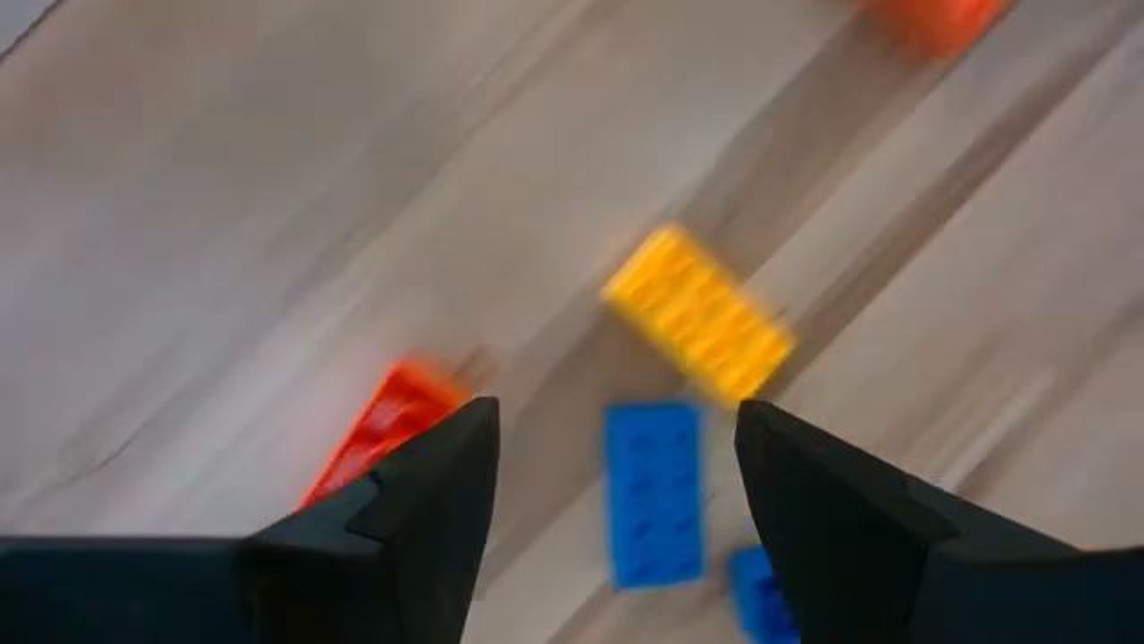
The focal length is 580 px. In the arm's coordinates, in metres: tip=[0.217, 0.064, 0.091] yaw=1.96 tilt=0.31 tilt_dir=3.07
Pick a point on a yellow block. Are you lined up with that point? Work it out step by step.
Yellow block: at (698, 335)
Going straight down, the gripper lands at: (563, 359)
Gap right in the image: about 0.045 m
Gap up in the image: about 0.011 m
Image right, in the arm's axes = (cos(yaw), sin(yaw)) = (cos(1.96), sin(1.96)) = (-0.379, 0.925)
Image up, in the arm's axes = (-sin(yaw), cos(yaw)) = (-0.925, -0.379)
Move = gap right * image right + gap up * image up = 0.045 * (-0.379, 0.925) + 0.011 * (-0.925, -0.379) = (-0.027, 0.037) m
New position = tip + move = (0.217, 0.064) + (-0.027, 0.037) = (0.190, 0.101) m
Distance to move = sqrt((-0.027)^2 + 0.037^2) = 0.046 m
Lined up (within 0.02 m)? 0.046 >= 0.02, so no
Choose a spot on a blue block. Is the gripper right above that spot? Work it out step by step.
Blue block: at (653, 492)
Going straight down, the gripper lands at: (563, 359)
Gap right in the image: about 0.032 m
Gap up in the image: about -0.049 m
Image right, in the arm's axes = (cos(yaw), sin(yaw)) = (cos(1.96), sin(1.96)) = (-0.379, 0.925)
Image up, in the arm's axes = (-sin(yaw), cos(yaw)) = (-0.925, -0.379)
Move = gap right * image right + gap up * image up = 0.032 * (-0.379, 0.925) + (-0.049) * (-0.925, -0.379) = (0.033, 0.048) m
New position = tip + move = (0.217, 0.064) + (0.033, 0.048) = (0.250, 0.112) m
Distance to move = sqrt(0.033^2 + 0.048^2) = 0.058 m
Lined up (within 0.02 m)? 0.058 >= 0.02, so no
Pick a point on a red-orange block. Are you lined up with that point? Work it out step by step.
Red-orange block: at (385, 426)
Going straight down, the gripper lands at: (563, 359)
Gap right in the image: about -0.062 m
Gap up in the image: about -0.020 m
Image right, in the arm's axes = (cos(yaw), sin(yaw)) = (cos(1.96), sin(1.96)) = (-0.379, 0.925)
Image up, in the arm's axes = (-sin(yaw), cos(yaw)) = (-0.925, -0.379)
Move = gap right * image right + gap up * image up = -0.062 * (-0.379, 0.925) + (-0.020) * (-0.925, -0.379) = (0.042, -0.050) m
New position = tip + move = (0.217, 0.064) + (0.042, -0.050) = (0.259, 0.014) m
Distance to move = sqrt(0.042^2 + (-0.050)^2) = 0.065 m
Lined up (within 0.02 m)? 0.065 >= 0.02, so no
